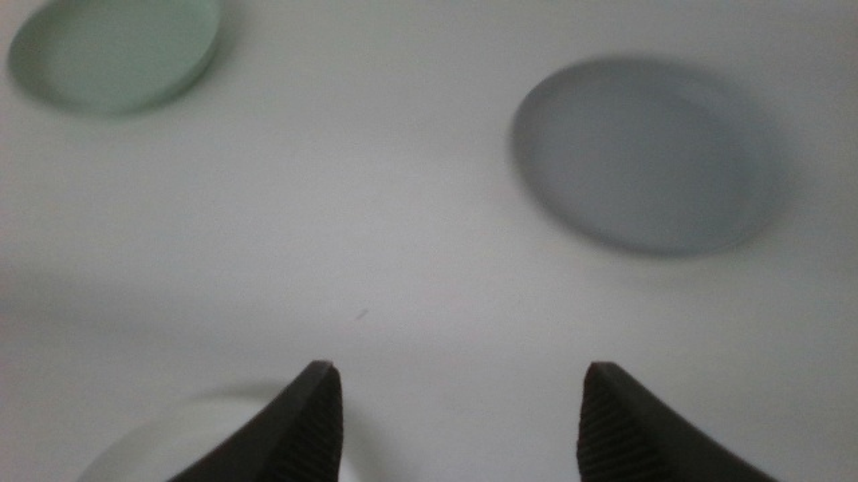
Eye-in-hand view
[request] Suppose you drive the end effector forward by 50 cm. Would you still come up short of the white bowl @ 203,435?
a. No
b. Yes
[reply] a.
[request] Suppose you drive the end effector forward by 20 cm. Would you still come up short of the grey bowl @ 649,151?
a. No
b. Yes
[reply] b.
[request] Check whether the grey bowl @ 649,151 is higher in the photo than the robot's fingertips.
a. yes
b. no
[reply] a.
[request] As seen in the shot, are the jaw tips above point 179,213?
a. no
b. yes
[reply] a.
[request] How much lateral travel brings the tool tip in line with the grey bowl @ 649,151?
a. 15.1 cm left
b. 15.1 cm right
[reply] b.
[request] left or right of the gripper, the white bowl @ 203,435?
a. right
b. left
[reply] b.
